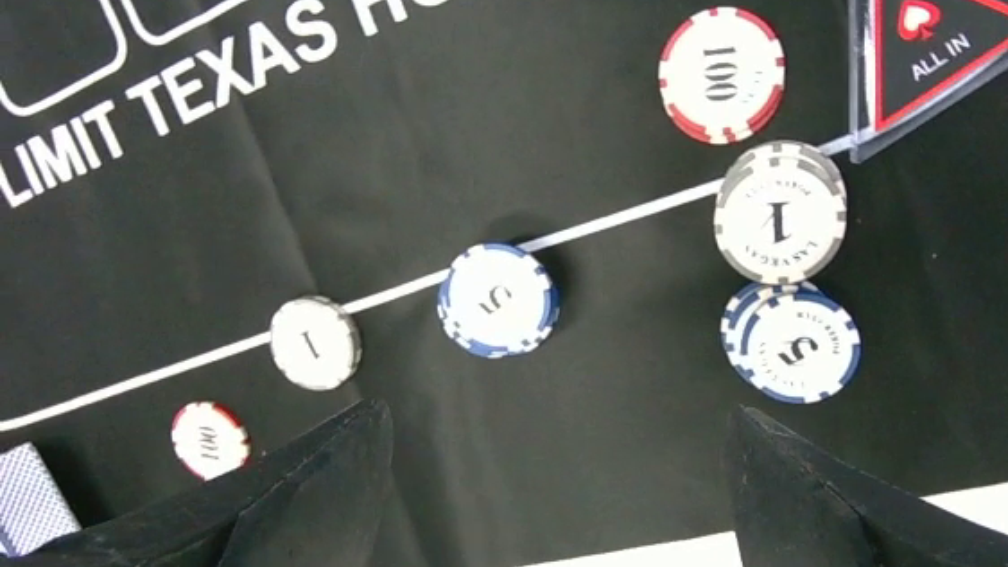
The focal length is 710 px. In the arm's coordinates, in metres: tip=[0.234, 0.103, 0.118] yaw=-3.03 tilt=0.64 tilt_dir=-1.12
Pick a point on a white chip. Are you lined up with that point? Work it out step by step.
White chip: pixel (316, 350)
Where the gripper would land, going straight down: (639, 297)
Error right in the picture: about -0.133 m
Error up in the picture: about -0.029 m
Picture right, in the arm's axes = (cos(yaw), sin(yaw)) = (cos(-3.03), sin(-3.03)) = (-0.994, -0.111)
Picture up, in the arm's axes = (-sin(yaw), cos(yaw)) = (0.111, -0.994)
Move = error right * picture right + error up * picture up = -0.133 * (-0.994, -0.111) + (-0.029) * (0.111, -0.994) = (0.129, 0.044) m
New position = tip + move = (0.234, 0.103) + (0.129, 0.044) = (0.363, 0.147) m
Distance to move = sqrt(0.129^2 + 0.044^2) = 0.136 m
Lined up (within 0.02 m)? 0.136 >= 0.02, so no
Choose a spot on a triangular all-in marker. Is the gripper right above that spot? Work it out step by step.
Triangular all-in marker: pixel (938, 26)
Where the gripper would land, going straight down: (639, 297)
Error right in the picture: about 0.090 m
Error up in the picture: about 0.091 m
Picture right, in the arm's axes = (cos(yaw), sin(yaw)) = (cos(-3.03), sin(-3.03)) = (-0.994, -0.111)
Picture up, in the arm's axes = (-sin(yaw), cos(yaw)) = (0.111, -0.994)
Move = error right * picture right + error up * picture up = 0.090 * (-0.994, -0.111) + 0.091 * (0.111, -0.994) = (-0.079, -0.100) m
New position = tip + move = (0.234, 0.103) + (-0.079, -0.100) = (0.155, 0.003) m
Distance to move = sqrt((-0.079)^2 + (-0.100)^2) = 0.127 m
Lined up (within 0.02 m)? 0.127 >= 0.02, so no
